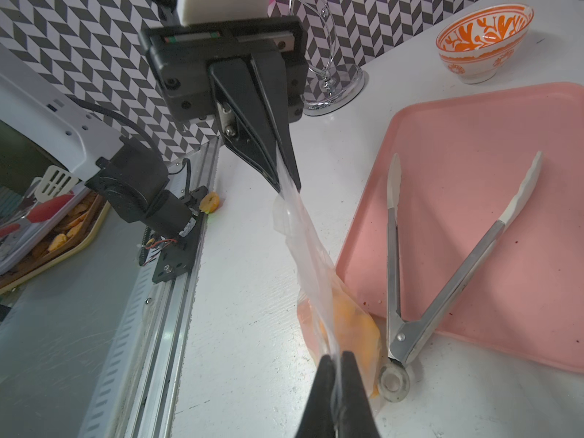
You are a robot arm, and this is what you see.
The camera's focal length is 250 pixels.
### Estimate the distance that separates point (355, 172) and the yellow crumb at (209, 201).
distance from point (355, 172) to the yellow crumb at (209, 201) is roughly 272 millimeters

### Depth check: which is nearer the camera, the yellow crumb at (209, 201) or point (158, 349)?
From the camera's viewpoint, the closer of the yellow crumb at (209, 201) and point (158, 349) is point (158, 349).

### depth of point (41, 281)
Measured from the camera, point (41, 281) is 602 millimeters away.

### From the camera's point of view, which is nearer: point (411, 31) or point (210, 37)?
When point (411, 31) and point (210, 37) are compared by distance to the camera, the closer is point (210, 37).

### Find the depth of point (365, 411).
The z-distance from the camera to point (365, 411) is 62 millimeters.

### Let me know the depth of point (475, 117).
The estimated depth of point (475, 117) from the camera is 306 millimeters.

### depth from camera for point (355, 172)
The camera depth at point (355, 172) is 354 millimeters.

